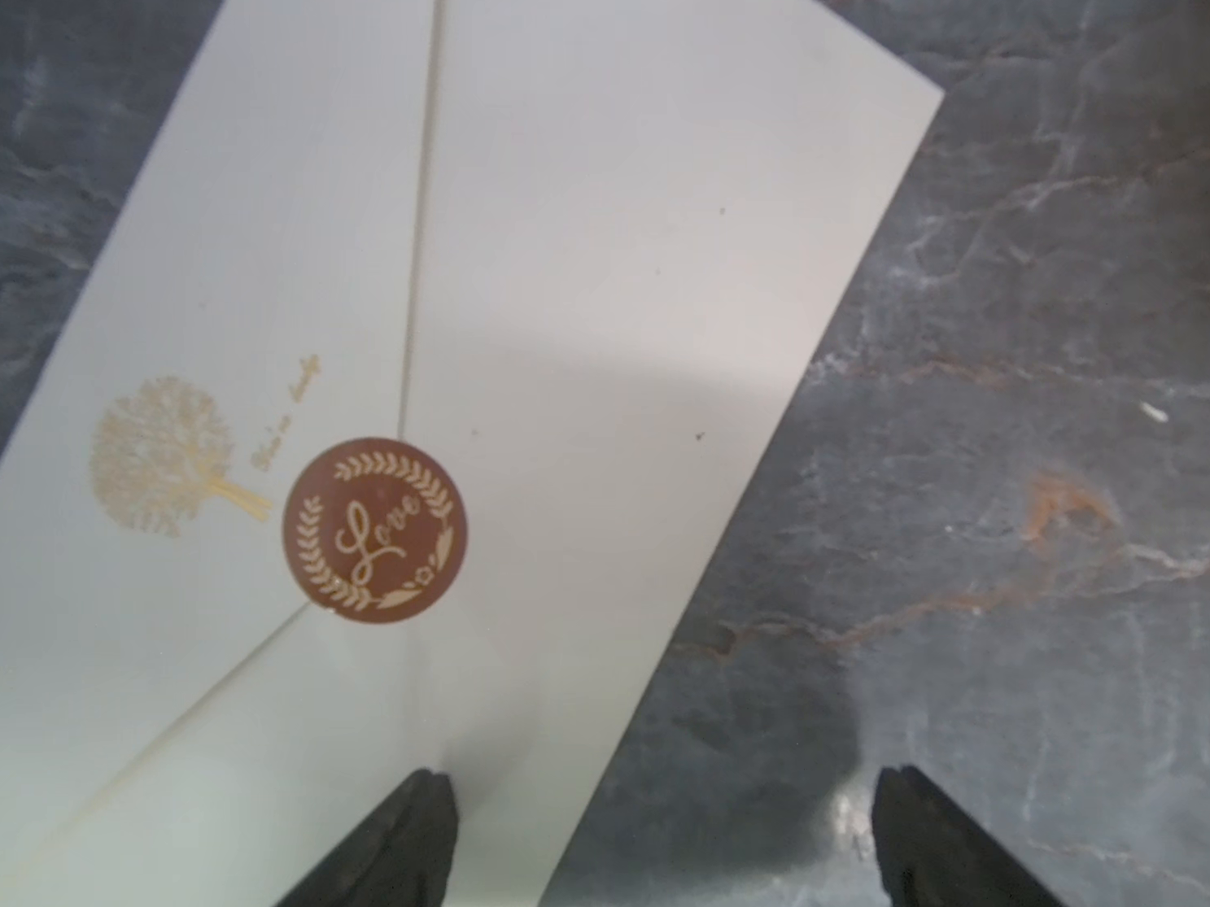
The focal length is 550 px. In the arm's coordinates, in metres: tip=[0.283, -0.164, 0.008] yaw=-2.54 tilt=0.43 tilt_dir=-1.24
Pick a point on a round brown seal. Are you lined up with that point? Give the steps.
Round brown seal: at (376, 532)
Where the gripper would land: (659, 776)
Error right in the picture ≈ -0.048 m
Error up in the picture ≈ 0.043 m
Picture right, in the arm's axes = (cos(yaw), sin(yaw)) = (cos(-2.54), sin(-2.54)) = (-0.824, -0.566)
Picture up, in the arm's axes = (-sin(yaw), cos(yaw)) = (0.566, -0.824)
Move = error right · picture right + error up · picture up = -0.048 · (-0.824, -0.566) + 0.043 · (0.566, -0.824) = (0.064, -0.008) m
New position = tip + move = (0.283, -0.164) + (0.064, -0.008) = (0.347, -0.172) m
Length of the move = √(0.064² + (-0.008)²) = 0.064 m
Lined up (within 0.02 m)? 0.064 ≥ 0.02, so no
